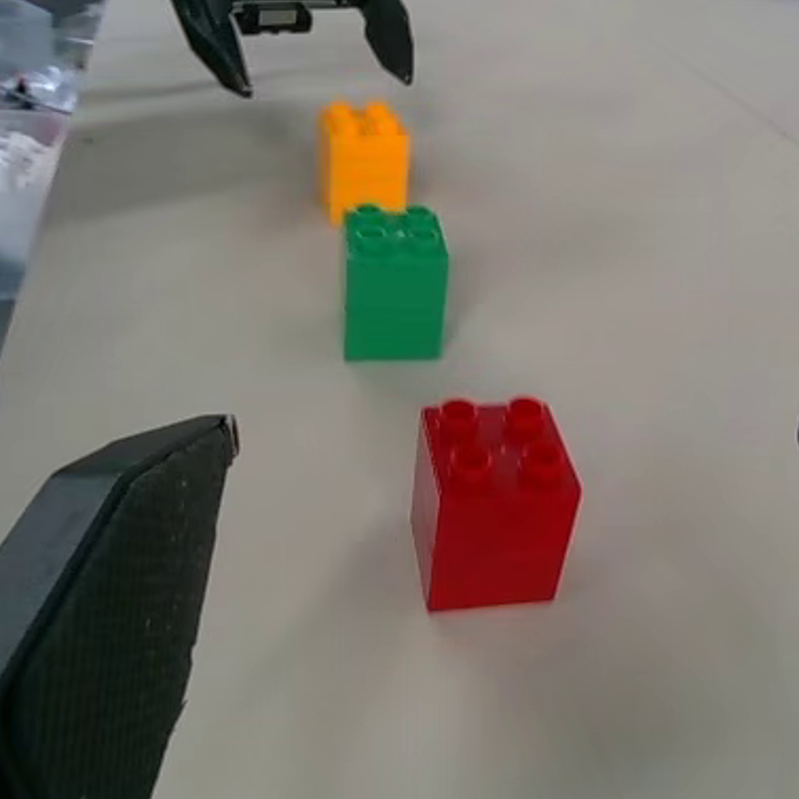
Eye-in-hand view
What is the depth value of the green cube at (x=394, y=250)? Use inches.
10.1 inches.
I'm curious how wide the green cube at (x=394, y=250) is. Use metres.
0.031 metres.
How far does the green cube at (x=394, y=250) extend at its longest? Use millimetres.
47 millimetres.
